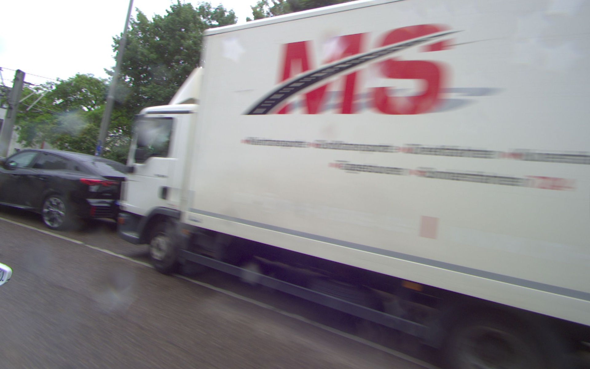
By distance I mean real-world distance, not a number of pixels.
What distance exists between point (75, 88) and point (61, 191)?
3159 centimetres

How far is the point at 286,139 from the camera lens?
334cm

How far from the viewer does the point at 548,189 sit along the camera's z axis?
222 cm

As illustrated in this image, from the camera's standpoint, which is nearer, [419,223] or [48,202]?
[419,223]

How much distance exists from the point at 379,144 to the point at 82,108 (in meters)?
35.8

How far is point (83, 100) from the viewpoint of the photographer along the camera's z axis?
31247mm

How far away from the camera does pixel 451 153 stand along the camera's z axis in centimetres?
250

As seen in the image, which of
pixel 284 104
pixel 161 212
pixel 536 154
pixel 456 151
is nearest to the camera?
pixel 536 154

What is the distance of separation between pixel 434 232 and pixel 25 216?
28.6 feet

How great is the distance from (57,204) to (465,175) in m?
7.35

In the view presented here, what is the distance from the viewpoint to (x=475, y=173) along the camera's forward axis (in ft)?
8.02

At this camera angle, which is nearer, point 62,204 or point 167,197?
point 167,197

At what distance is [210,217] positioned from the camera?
3762mm

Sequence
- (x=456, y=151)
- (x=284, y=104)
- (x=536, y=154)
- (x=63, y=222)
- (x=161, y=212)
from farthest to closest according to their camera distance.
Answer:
(x=63, y=222)
(x=161, y=212)
(x=284, y=104)
(x=456, y=151)
(x=536, y=154)

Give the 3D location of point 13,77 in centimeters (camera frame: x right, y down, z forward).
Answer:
(-1656, -650, 1780)

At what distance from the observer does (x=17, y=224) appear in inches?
248

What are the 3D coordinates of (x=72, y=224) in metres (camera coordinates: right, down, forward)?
(-4.61, 0.63, 6.23)

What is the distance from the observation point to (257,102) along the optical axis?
11.7 feet

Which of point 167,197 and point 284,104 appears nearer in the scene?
point 284,104

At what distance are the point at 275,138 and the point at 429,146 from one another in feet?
5.28

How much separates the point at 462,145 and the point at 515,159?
382mm

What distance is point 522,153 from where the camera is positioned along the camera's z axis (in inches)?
89.9

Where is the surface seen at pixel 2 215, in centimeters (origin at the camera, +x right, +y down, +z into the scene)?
(-677, 49, 697)
